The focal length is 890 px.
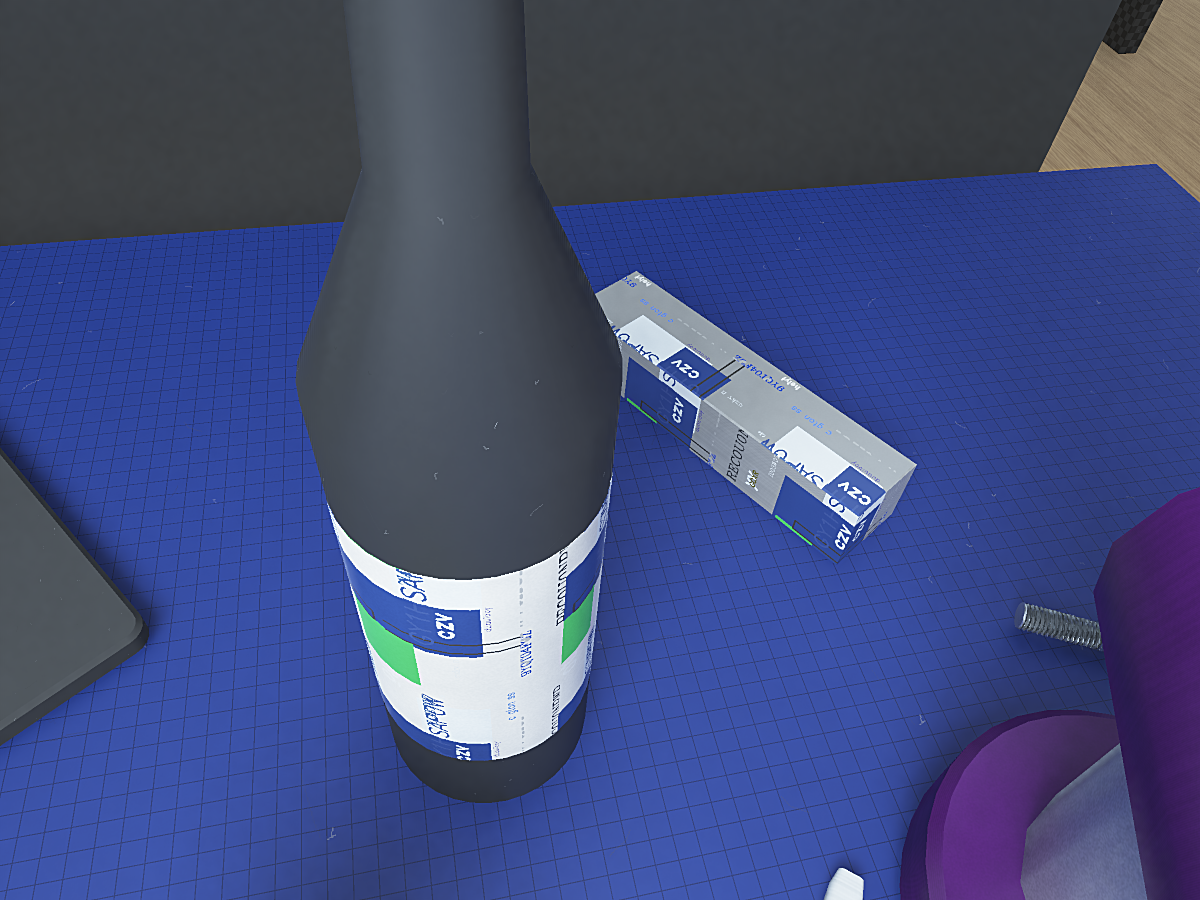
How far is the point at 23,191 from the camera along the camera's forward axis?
0.616m

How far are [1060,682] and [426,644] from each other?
278mm

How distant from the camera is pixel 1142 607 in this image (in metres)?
0.225

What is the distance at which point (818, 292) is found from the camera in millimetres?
533

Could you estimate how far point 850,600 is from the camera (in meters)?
0.391

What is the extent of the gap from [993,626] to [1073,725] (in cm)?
7.0

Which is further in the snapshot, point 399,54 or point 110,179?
point 110,179

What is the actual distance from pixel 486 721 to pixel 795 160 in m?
0.595

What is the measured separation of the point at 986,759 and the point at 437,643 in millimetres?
202

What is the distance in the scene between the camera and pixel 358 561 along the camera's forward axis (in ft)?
0.733

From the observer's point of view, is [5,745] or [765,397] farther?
[765,397]

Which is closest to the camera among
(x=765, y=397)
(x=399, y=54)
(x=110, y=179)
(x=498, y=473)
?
(x=399, y=54)

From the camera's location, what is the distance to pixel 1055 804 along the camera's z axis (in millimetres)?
284

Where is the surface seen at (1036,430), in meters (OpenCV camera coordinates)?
(0.230, -0.010, 0.468)

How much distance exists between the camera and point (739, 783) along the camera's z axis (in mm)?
335

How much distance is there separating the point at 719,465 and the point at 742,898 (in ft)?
0.632

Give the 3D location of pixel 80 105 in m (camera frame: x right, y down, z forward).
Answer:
(-0.341, -0.226, 0.581)

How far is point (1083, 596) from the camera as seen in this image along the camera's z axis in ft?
1.313

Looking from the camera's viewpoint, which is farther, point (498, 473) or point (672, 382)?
point (672, 382)

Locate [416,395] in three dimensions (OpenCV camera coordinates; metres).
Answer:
(-0.036, -0.011, 0.176)

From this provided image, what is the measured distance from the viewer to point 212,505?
1.326 feet

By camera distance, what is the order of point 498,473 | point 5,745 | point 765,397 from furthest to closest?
point 765,397, point 5,745, point 498,473

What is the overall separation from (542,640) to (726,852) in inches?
5.19
